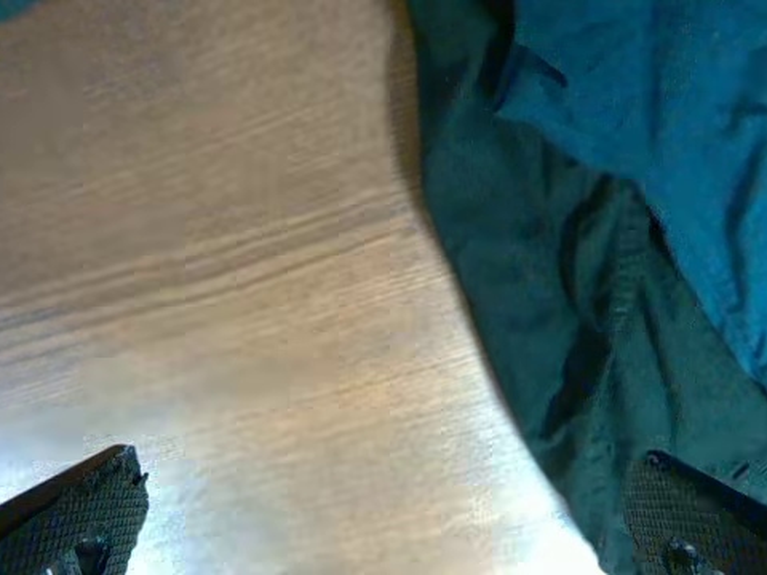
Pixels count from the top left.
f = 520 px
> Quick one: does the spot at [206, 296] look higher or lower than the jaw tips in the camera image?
In the camera image, the spot at [206, 296] appears higher than the jaw tips.
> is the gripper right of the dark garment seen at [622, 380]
No.
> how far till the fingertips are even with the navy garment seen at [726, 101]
Approx. 138 mm.
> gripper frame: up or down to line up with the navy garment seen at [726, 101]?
The gripper should go up.
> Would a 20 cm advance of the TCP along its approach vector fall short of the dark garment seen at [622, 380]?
No.
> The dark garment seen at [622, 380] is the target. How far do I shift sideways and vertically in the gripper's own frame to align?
Move the gripper 121 mm to the right and 84 mm down.
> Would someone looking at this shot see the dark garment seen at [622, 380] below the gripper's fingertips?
No.
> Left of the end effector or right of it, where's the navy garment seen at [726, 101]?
I'd say right.
